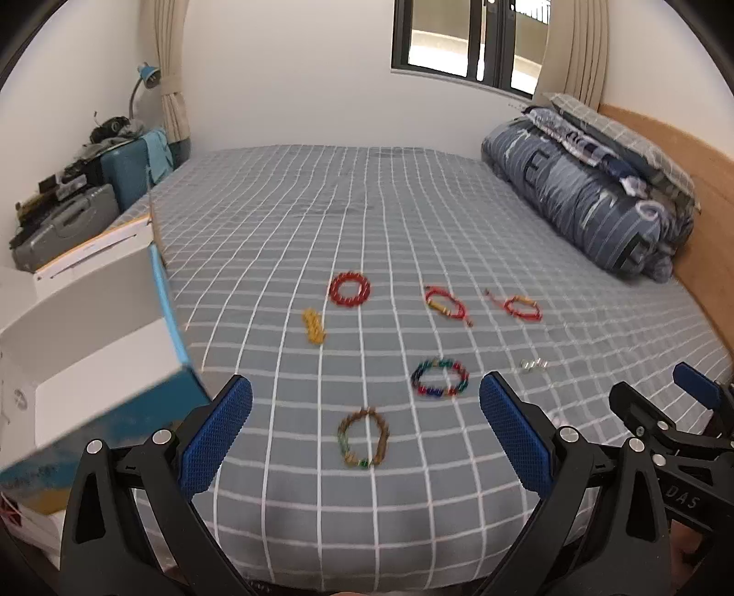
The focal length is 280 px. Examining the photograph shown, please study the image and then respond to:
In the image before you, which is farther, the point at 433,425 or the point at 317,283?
the point at 317,283

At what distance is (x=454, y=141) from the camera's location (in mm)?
1105

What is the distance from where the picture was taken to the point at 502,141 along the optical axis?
0.948m

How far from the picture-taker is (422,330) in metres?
0.374

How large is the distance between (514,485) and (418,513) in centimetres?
10.3

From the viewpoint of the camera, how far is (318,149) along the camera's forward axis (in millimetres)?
1070

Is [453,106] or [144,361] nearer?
[144,361]

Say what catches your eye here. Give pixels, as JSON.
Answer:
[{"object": "multicoloured bracelet", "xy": [438, 377]}, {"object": "brown bead bracelet", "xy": [362, 436]}, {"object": "red bead ring", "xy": [349, 290]}]

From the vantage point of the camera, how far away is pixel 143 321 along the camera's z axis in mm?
325

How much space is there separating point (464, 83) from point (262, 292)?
4.028 ft

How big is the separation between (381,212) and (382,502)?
66.2 cm

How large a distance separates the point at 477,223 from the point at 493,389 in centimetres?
71.6

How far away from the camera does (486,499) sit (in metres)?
0.200

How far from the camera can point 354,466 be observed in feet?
0.760

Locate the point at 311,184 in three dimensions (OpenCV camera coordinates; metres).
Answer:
(-0.177, -0.385, 0.862)

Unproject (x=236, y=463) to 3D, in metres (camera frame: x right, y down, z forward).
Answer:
(-0.123, 0.155, 0.217)

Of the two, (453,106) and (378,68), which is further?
(453,106)

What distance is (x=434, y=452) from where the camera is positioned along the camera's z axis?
0.244 meters
